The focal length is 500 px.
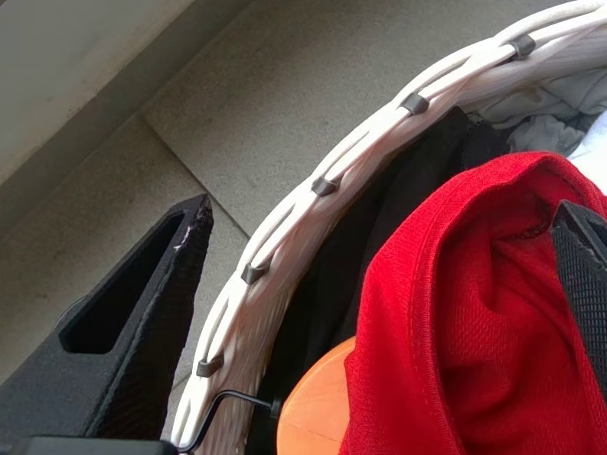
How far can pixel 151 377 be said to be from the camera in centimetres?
8.6

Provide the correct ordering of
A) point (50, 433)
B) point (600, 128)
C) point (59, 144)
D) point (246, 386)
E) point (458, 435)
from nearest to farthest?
1. point (50, 433)
2. point (458, 435)
3. point (600, 128)
4. point (246, 386)
5. point (59, 144)

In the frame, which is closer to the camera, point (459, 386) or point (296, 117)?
point (459, 386)

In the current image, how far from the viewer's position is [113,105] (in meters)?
0.494

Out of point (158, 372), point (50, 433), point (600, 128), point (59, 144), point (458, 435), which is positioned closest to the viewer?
point (50, 433)

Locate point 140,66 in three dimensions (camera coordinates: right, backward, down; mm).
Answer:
(-151, -471, -149)

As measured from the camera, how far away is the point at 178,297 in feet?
0.329

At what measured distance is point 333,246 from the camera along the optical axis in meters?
0.220

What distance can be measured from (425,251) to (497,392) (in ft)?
0.148

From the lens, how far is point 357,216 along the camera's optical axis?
8.91 inches

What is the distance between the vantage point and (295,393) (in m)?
0.190

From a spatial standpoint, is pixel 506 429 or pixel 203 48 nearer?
pixel 506 429

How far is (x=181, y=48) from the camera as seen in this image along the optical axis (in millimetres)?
497

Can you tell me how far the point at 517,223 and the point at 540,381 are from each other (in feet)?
0.155

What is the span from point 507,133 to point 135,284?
19.7 cm

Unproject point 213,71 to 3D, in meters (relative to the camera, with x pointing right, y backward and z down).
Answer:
(-0.095, -0.530, -0.164)

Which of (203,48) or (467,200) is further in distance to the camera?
(203,48)

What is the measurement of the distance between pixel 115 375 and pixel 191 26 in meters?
0.461

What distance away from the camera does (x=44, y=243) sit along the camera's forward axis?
555 mm

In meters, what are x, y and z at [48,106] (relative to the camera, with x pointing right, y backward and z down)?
(-0.208, -0.419, -0.099)

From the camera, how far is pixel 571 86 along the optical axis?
0.632 ft

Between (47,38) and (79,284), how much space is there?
0.948 feet

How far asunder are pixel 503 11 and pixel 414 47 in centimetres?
10.0
